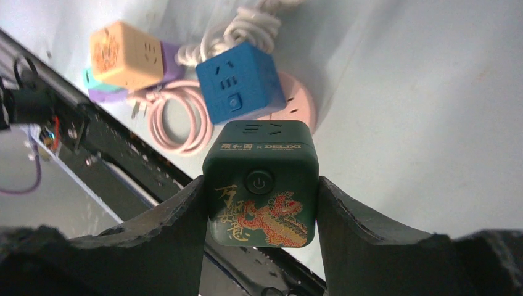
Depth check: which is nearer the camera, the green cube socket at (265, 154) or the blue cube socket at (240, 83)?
The green cube socket is nearer the lens.
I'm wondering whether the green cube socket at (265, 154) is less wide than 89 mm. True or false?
True.
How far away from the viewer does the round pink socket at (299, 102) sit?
About 277 mm from the camera.
